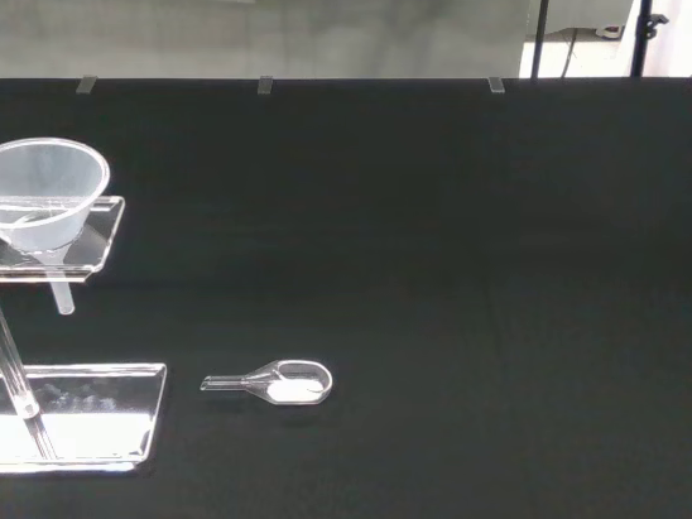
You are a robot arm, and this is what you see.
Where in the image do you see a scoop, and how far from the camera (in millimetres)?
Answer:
[275, 384], 634 mm
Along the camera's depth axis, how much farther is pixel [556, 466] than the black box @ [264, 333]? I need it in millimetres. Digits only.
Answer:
Not in this picture.
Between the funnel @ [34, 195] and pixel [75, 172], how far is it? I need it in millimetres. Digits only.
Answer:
31
